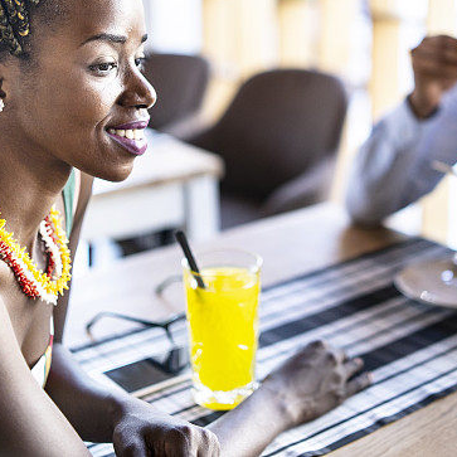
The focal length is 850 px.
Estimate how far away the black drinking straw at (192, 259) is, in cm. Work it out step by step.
Opposite edges: (177, 229), (202, 289)
True span across the view ≈ 7.1 cm
Apparent span = √((202 − 177)² + (289 − 229)²) = 65 px
Depth = focal length × true span ÷ apparent span = 850 × 7.1 ÷ 65 = 92.8 cm
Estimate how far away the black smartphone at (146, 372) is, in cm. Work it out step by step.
Opposite edges: (111, 380), (187, 354)
True span across the view ≈ 9.3 cm
Apparent span = √((187 − 111)² + (380 − 354)²) = 80 px
Depth = focal length × true span ÷ apparent span = 850 × 9.3 ÷ 80 = 98.8 cm
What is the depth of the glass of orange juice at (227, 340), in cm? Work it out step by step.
Opposite edges: (222, 250), (222, 411)
True span across the view ≈ 17.8 cm
Apparent span = 411 − 250 = 161 px
Depth = focal length × true span ÷ apparent span = 850 × 17.8 ÷ 161 = 94.0 cm
